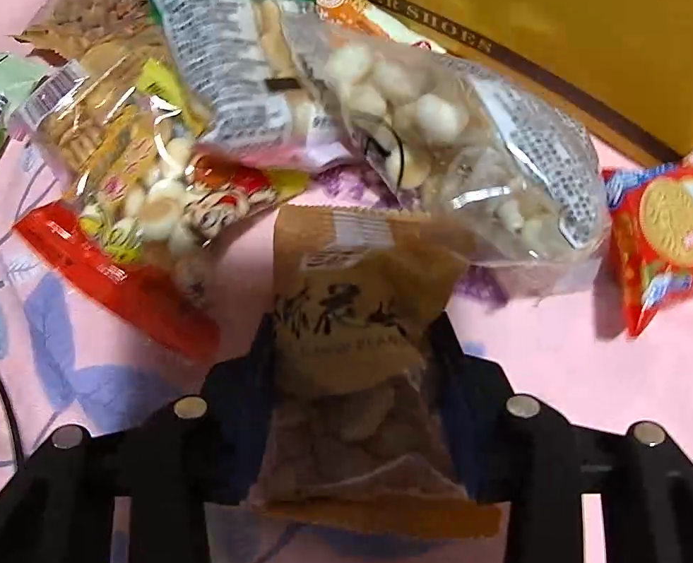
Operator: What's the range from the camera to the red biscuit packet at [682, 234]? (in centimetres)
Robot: approx. 11.3 cm
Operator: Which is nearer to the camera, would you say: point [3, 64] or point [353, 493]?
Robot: point [353, 493]
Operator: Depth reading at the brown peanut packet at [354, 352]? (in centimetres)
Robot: approx. 9.9 cm
